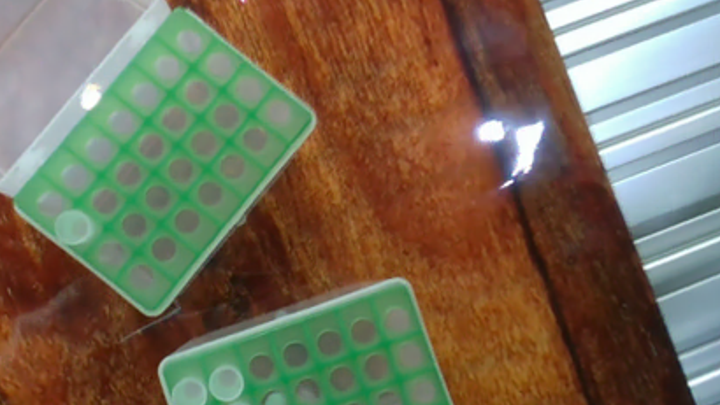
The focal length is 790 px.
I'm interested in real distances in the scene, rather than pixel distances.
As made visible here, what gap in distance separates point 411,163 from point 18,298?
0.261 m

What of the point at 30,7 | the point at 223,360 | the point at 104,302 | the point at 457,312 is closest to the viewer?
the point at 223,360

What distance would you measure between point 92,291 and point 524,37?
32.1cm

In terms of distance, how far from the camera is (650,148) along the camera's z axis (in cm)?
54.0

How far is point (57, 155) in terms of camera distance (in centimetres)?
35.4

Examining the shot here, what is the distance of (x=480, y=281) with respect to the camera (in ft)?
1.689

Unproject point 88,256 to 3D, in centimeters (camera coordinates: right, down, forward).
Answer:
(-12.4, 2.5, 35.2)

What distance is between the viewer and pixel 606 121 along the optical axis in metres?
0.537

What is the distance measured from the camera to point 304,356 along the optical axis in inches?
14.32

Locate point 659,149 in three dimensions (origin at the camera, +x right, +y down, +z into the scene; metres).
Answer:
(0.193, -0.034, 0.541)

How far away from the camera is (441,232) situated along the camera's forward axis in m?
0.514

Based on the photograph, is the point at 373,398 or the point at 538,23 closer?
the point at 373,398

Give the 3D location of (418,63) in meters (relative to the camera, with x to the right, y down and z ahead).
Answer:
(0.037, -0.089, 0.522)

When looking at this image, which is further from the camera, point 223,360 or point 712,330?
point 712,330

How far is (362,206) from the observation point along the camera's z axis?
50.8cm

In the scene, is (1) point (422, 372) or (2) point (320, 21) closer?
(1) point (422, 372)

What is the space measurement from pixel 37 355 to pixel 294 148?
0.746ft

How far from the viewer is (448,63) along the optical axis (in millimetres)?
524

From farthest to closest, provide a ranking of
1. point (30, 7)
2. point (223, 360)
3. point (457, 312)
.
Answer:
point (457, 312)
point (30, 7)
point (223, 360)

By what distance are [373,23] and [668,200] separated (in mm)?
223

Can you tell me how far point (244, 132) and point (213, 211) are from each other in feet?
0.131

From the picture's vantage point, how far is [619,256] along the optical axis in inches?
20.86

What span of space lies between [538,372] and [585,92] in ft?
0.604
